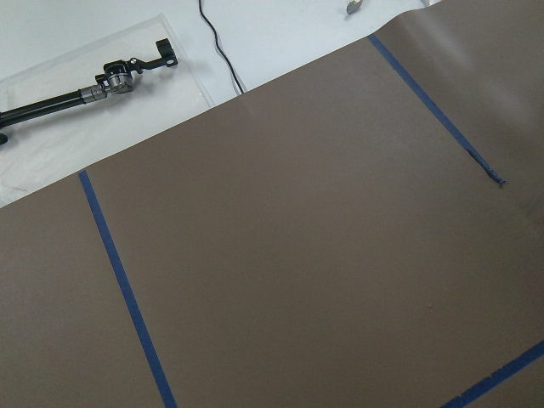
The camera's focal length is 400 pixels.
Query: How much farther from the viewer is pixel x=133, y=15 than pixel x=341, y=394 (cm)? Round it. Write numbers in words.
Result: Thirty-three centimetres
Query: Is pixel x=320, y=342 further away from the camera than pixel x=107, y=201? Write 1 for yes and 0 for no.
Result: 0
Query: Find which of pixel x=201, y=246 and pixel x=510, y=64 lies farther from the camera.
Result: Pixel x=510, y=64
